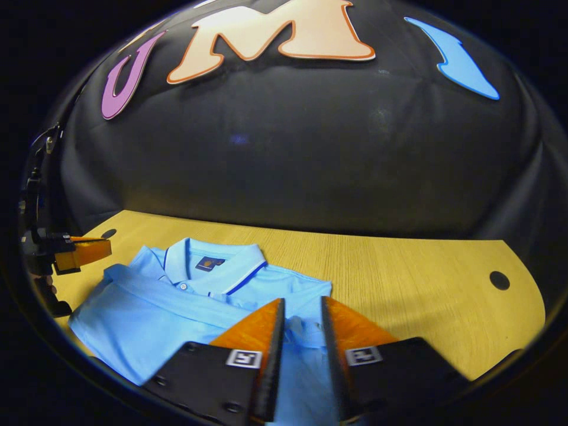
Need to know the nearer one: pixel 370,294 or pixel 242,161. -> Looks like pixel 370,294.
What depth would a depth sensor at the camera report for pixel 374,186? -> 27.5 centimetres, roughly.
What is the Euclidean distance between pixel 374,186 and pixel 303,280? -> Estimated: 19.5 centimetres.
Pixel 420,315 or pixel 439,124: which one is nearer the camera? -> Pixel 420,315, I think.
